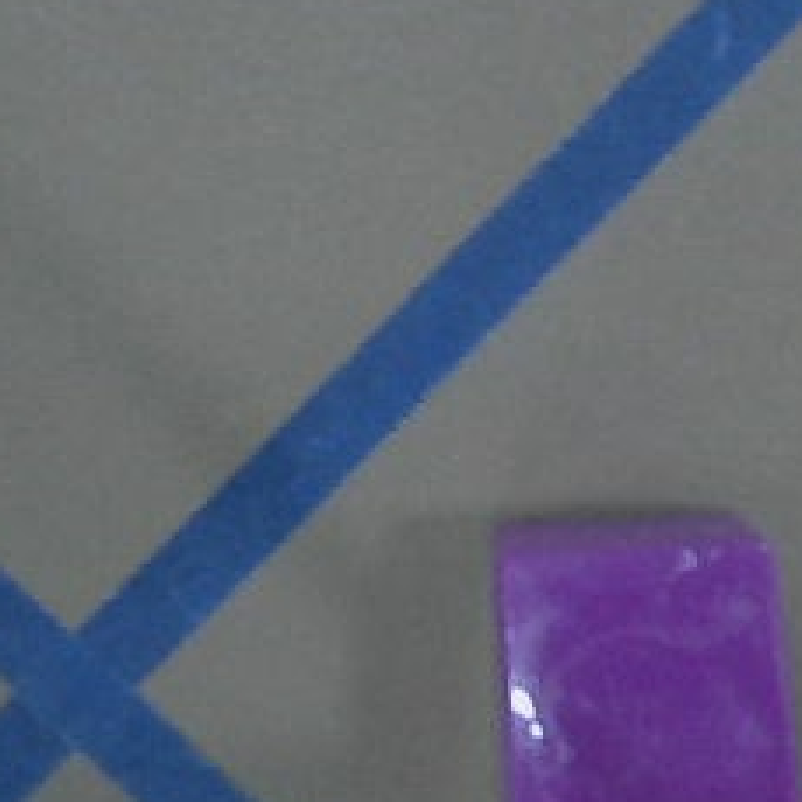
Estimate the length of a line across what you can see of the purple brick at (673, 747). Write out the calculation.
Actual size ≈ 3.0 cm
Endpoints: (505, 760), (791, 739)
Size in pixels = √((791 − 505)² + (760 − 739)²) = 287 px
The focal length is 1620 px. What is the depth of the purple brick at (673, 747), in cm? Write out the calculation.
Distance from the camera = focal length × actual size / size in pixels = 1620 × 3.0 / 287 = 16.9 cm
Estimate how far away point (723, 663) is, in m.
0.17
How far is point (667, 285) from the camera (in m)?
0.19
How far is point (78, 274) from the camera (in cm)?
18.7
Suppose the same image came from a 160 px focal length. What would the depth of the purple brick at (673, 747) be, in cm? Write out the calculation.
Distance from the camera = focal length × actual size / size in pixels = 160 × 3.0 / 287 = 1.7 cm
